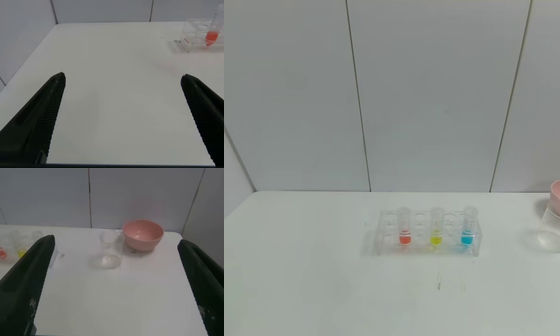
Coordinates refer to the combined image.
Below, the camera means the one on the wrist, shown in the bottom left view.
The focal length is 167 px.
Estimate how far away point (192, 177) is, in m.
0.575
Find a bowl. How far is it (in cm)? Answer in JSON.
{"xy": [143, 233], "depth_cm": 65.0}
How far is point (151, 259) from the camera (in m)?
0.580
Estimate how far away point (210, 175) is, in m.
0.566
